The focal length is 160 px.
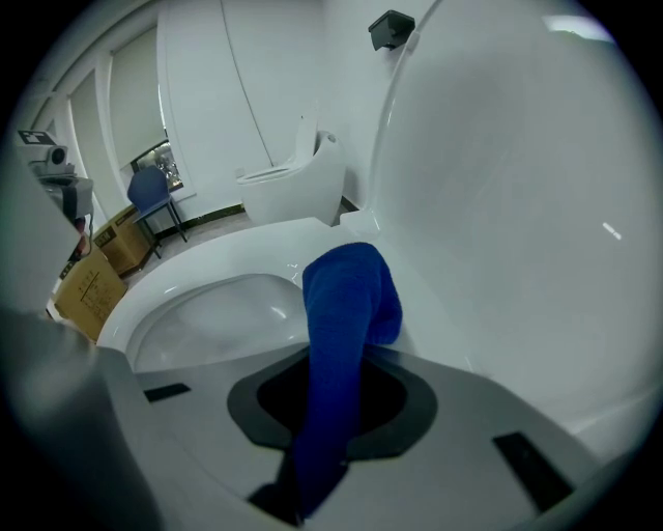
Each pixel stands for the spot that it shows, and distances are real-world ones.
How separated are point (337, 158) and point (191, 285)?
35.45 inches

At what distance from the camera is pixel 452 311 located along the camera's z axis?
0.119 meters

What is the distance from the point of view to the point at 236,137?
107.3 cm

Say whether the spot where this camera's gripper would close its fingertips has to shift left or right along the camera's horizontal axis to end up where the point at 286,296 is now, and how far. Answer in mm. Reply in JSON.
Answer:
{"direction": "left", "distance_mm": 61}

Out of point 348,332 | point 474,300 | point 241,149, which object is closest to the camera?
point 348,332

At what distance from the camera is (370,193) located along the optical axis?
0.231 metres

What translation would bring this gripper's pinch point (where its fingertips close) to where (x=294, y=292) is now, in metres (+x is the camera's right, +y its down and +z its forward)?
(-0.047, -0.017, 0.100)

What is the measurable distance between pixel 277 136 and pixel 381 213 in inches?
64.03

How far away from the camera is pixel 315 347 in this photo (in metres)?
0.077

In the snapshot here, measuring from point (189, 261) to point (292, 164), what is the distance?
3.037 feet

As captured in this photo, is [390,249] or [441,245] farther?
[390,249]

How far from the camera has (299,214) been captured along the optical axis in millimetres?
896

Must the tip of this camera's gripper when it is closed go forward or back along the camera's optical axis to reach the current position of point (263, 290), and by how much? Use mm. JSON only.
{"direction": "forward", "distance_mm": 112}

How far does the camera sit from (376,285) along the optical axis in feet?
0.323

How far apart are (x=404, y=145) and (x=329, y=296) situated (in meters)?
0.201

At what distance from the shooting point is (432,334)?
10.8 cm

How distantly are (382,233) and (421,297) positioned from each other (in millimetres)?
110

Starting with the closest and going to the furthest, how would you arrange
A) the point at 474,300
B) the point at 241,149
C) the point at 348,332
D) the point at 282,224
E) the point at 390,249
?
the point at 348,332 → the point at 474,300 → the point at 390,249 → the point at 282,224 → the point at 241,149

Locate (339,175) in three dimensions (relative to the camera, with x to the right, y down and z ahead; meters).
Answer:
(0.028, -0.542, 0.853)

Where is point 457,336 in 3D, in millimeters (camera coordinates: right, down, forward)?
(103, 59, 104)

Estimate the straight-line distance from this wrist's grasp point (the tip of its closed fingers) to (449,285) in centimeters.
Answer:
12.0

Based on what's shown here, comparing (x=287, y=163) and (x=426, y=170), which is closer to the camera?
(x=426, y=170)

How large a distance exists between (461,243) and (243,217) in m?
1.742

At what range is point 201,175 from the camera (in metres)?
1.177

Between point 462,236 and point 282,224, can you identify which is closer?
point 462,236

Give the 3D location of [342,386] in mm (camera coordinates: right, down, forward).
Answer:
(4, 61, 68)

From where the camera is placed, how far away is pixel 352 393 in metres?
0.068
